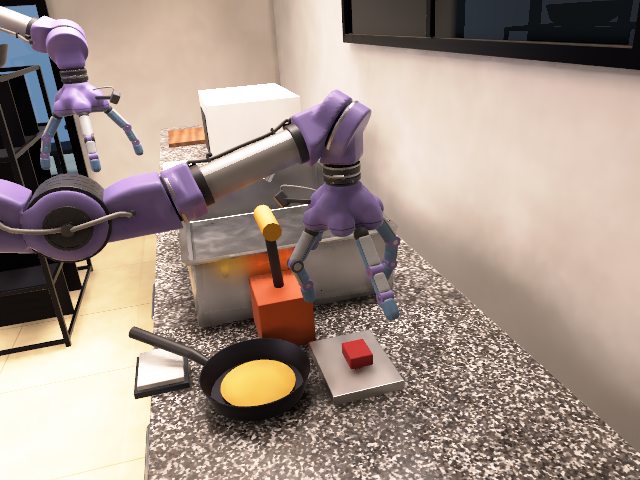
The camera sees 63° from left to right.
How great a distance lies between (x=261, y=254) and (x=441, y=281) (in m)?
0.418

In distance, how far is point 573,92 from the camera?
42.02 inches

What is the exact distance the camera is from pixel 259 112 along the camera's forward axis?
6.586 ft

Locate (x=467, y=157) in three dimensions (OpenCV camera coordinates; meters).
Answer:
(0.425, -0.238, 1.512)

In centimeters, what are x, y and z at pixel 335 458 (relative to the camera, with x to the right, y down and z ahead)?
(2.1, 30.2, 72.4)

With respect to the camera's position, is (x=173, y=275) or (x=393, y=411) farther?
(x=173, y=275)

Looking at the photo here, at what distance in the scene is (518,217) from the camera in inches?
51.94

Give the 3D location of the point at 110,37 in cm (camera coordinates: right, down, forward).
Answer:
(-143.4, -138.6, 359.2)

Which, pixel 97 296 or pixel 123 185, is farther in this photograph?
pixel 97 296

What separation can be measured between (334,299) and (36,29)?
896mm

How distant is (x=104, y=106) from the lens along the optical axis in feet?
4.127

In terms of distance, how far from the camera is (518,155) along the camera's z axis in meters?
1.278

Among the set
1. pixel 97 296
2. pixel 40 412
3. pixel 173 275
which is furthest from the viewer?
pixel 97 296

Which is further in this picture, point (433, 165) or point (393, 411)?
point (433, 165)

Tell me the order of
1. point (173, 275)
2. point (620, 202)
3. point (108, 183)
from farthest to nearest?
1. point (108, 183)
2. point (173, 275)
3. point (620, 202)

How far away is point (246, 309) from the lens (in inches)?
41.59

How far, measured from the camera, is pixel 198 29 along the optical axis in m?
3.718

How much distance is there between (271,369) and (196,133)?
7.068 ft

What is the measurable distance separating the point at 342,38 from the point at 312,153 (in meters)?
1.855

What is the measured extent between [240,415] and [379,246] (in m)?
0.458

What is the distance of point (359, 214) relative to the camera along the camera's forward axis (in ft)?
2.623

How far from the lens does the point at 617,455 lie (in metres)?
0.698

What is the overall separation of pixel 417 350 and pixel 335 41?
6.441 ft
